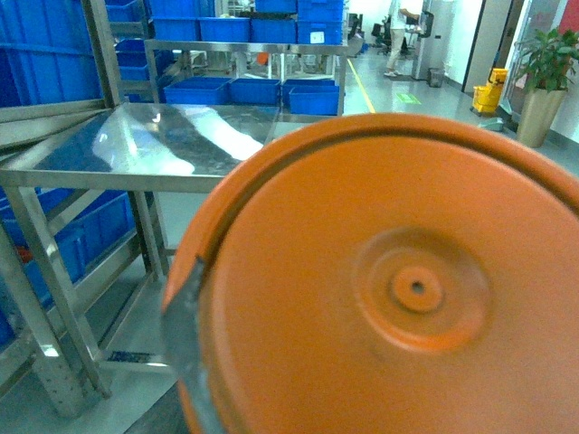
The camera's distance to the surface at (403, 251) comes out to 9.4 cm.
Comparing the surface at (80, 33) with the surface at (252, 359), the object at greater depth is the surface at (80, 33).
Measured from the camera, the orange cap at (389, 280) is 9.0 cm away.
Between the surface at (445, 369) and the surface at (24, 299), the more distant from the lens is the surface at (24, 299).
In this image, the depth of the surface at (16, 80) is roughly 93.6 cm.
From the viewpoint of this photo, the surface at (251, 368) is 7.6 cm away.
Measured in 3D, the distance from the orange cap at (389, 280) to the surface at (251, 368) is 3.9 cm.
